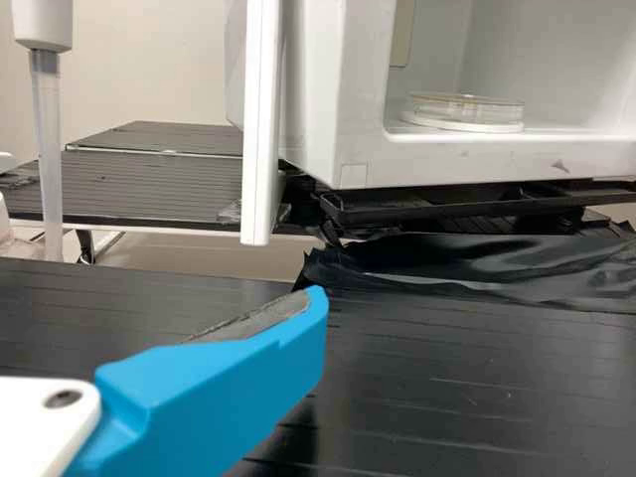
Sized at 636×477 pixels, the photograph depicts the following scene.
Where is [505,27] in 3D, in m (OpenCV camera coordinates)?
(0.209, -0.235, 0.504)

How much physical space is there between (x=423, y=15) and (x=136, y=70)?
2.332ft

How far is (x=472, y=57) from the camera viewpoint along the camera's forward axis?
552mm

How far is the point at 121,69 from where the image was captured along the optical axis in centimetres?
100.0

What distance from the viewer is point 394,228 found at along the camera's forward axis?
1.132 ft

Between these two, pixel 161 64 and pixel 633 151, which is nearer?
pixel 633 151

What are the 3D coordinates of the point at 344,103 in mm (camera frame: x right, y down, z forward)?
(15, -77, 259)

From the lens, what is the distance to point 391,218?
30.2cm

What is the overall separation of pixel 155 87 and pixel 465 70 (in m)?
0.72

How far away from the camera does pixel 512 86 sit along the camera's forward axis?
502mm

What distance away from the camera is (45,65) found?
0.885ft

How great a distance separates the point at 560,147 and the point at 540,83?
5.86 inches

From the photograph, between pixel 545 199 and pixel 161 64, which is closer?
pixel 545 199

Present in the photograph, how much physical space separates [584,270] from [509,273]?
0.07m

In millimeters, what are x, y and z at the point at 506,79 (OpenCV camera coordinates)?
(212, -178, 508)

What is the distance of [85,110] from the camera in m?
1.04

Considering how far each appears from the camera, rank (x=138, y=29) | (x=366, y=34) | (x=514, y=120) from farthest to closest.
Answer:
(x=138, y=29), (x=514, y=120), (x=366, y=34)

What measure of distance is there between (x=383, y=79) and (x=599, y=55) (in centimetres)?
27.7

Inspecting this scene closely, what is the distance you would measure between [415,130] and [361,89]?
68 millimetres

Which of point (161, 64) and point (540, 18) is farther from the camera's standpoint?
point (161, 64)

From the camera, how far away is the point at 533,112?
479 millimetres

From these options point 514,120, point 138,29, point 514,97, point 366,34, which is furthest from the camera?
point 138,29

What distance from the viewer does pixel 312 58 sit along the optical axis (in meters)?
0.27
